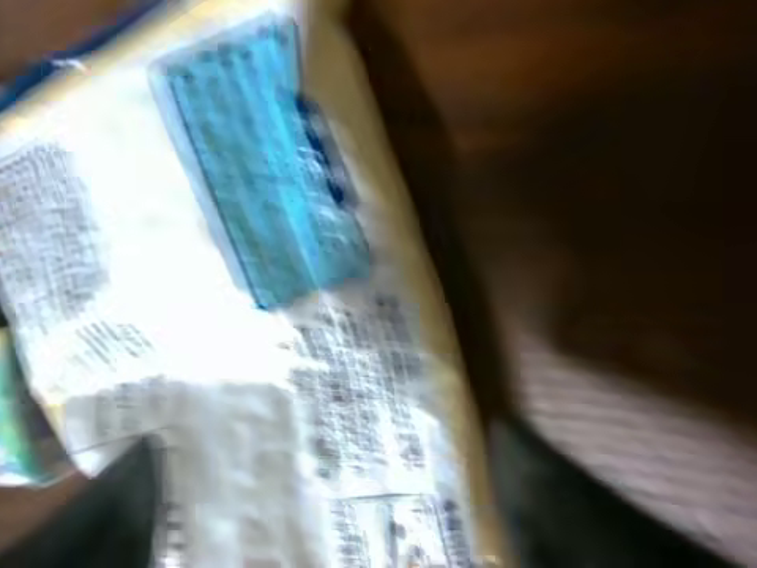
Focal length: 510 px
Q1. I need the approach-axis distance from the fingertips to the cream snack bag located at (218, 289). Tell me briefly.
A1. Around 2.9cm to go.

Q2. Relative to my fingertips, how far to the side is the cream snack bag located at (218, 289)? Tell me briefly.
A2. Best guess: 2.1cm left.

Q3. To center the gripper's aim on the cream snack bag located at (218, 289), which vertical direction in the camera picture? Tell me briefly.
A3. The answer is up.

